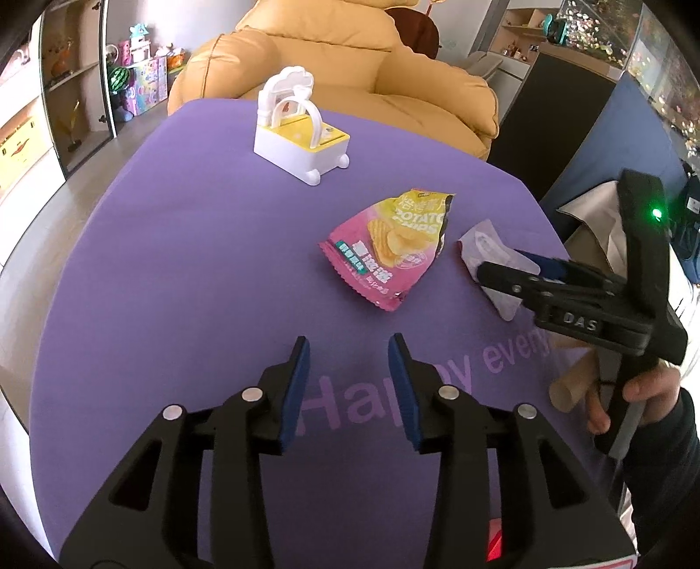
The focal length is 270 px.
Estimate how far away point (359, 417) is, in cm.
11.6
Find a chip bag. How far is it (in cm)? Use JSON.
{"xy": [391, 249], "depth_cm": 15.6}
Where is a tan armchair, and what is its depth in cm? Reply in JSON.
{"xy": [350, 74], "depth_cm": 64.6}
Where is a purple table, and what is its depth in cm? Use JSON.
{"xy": [183, 263], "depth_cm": 13.3}
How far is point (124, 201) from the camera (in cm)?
14.2
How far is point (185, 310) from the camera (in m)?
0.119
